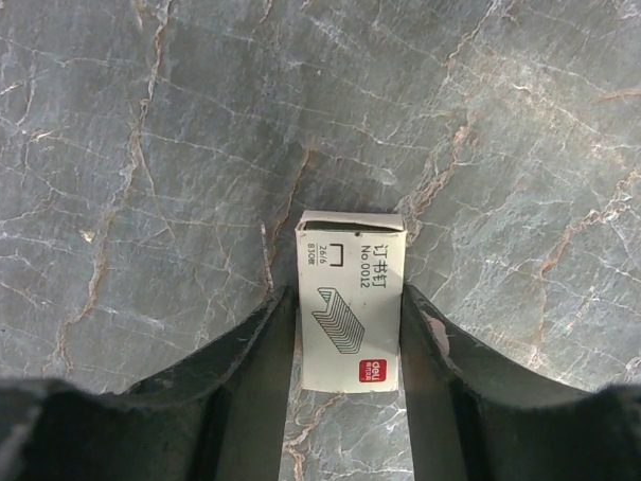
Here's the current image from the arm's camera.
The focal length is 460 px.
Where along the depth axis is the surface at x=70, y=426, counting from the camera?
1) 3.6 centimeters 2) 6.4 centimeters
1
For the surface at x=226, y=10 and the surface at x=125, y=277, which is farther from the camera?
1) the surface at x=125, y=277 2) the surface at x=226, y=10
1
How far does the camera sit from the surface at x=39, y=100?
1) 13.6 centimeters 2) 6.4 centimeters
1
Estimate, in the real 3D scene, the distance from the surface at x=39, y=100 to the surface at x=136, y=260.
1) 5.3 centimeters 2) 8.7 centimeters
1
